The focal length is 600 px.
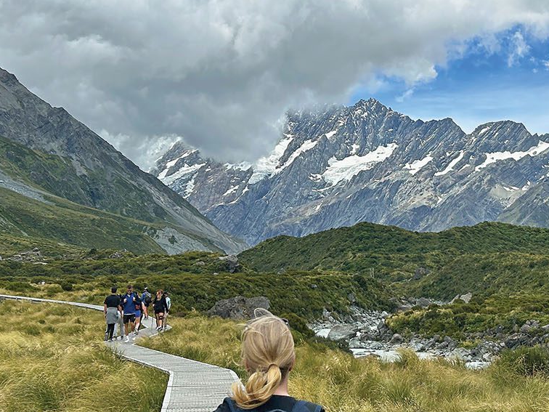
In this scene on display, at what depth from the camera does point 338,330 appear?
54317 millimetres

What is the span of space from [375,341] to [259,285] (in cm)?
1672

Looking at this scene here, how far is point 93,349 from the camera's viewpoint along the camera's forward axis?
18248 mm

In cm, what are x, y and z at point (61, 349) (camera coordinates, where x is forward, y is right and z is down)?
(1857, -603, 418)

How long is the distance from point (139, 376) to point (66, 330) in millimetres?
13489

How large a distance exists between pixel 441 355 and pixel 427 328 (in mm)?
12098

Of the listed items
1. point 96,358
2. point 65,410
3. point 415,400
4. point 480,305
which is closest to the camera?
point 65,410

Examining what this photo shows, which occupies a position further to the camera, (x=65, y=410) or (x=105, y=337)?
(x=105, y=337)

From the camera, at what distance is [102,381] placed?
12.7 meters

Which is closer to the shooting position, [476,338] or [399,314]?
[476,338]

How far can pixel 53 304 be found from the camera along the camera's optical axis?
37614mm

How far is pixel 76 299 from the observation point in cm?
4533

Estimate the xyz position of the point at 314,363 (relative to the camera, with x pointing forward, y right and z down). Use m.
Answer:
(17.88, 1.28, 4.63)

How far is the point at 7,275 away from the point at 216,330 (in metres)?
64.9

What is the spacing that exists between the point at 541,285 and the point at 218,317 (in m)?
49.3

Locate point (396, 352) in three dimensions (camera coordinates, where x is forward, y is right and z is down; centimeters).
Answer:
(2948, 617, 720)

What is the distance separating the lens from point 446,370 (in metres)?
18.9

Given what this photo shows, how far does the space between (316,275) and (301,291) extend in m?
17.7

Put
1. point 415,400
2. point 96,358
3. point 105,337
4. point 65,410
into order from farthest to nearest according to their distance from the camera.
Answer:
1. point 105,337
2. point 96,358
3. point 415,400
4. point 65,410

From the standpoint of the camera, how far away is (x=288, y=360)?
11.6 ft

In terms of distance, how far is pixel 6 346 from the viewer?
1889 centimetres

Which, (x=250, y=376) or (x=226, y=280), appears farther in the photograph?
(x=226, y=280)

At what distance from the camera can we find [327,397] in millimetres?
12288
